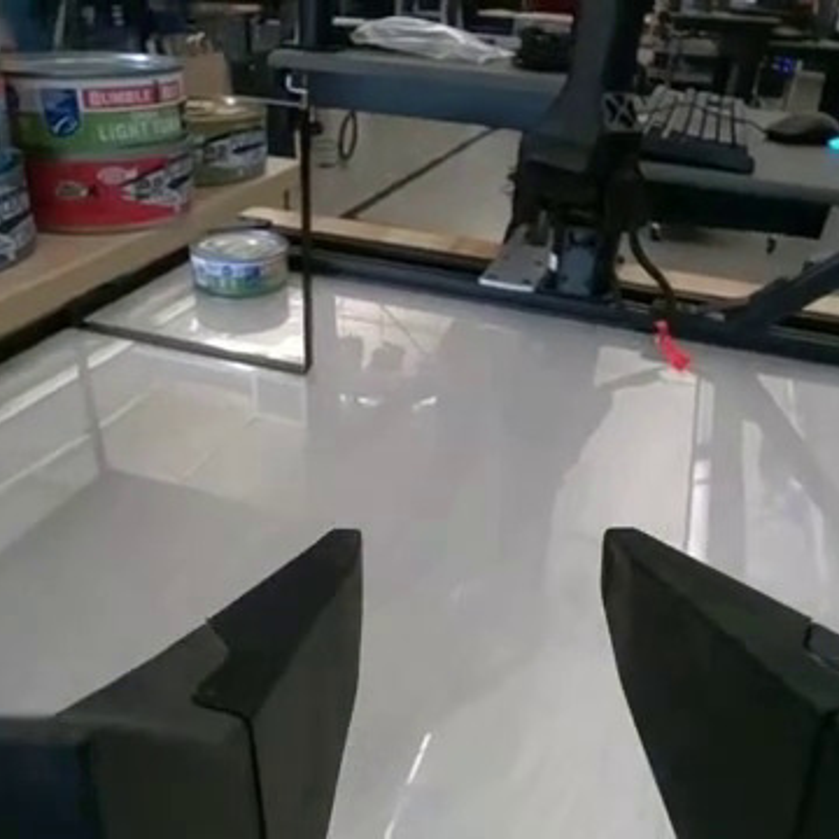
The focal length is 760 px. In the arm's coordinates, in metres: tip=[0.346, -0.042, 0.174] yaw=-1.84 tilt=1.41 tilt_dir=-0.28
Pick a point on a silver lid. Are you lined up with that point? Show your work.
Silver lid: at (33, 66)
Where the gripper would land if lowered vertically: below the picture
Gap right in the picture ≈ -0.168 m
Gap up in the picture ≈ 0.241 m
Picture right, in the arm's axes = (cos(yaw), sin(yaw)) = (cos(-1.84), sin(-1.84)) = (-0.266, -0.964)
Picture up, in the arm's axes = (-sin(yaw), cos(yaw)) = (0.964, -0.266)
Move = gap right × picture right + gap up × picture up = -0.168 × (-0.266, -0.964) + 0.241 × (0.964, -0.266) = (0.277, 0.098) m
New position = tip + move = (0.346, -0.042) + (0.277, 0.098) = (0.623, 0.056) m
Distance to move = √(0.277² + 0.098²) = 0.294 m
Lined up (within 0.02 m)? 0.294 ≥ 0.02, so no
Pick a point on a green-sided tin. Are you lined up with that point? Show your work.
Green-sided tin: at (96, 101)
Where the gripper would land if lowered vertically: below the picture
Gap right in the picture ≈ -0.144 m
Gap up in the picture ≈ 0.241 m
Picture right, in the arm's axes = (cos(yaw), sin(yaw)) = (cos(-1.84), sin(-1.84)) = (-0.266, -0.964)
Picture up, in the arm's axes = (-sin(yaw), cos(yaw)) = (0.964, -0.266)
Move = gap right × picture right + gap up × picture up = -0.144 × (-0.266, -0.964) + 0.241 × (0.964, -0.266) = (0.271, 0.075) m
New position = tip + move = (0.346, -0.042) + (0.271, 0.075) = (0.617, 0.033) m
Distance to move = √(0.271² + 0.075²) = 0.281 m
Lined up (within 0.02 m)? 0.281 ≥ 0.02, so no
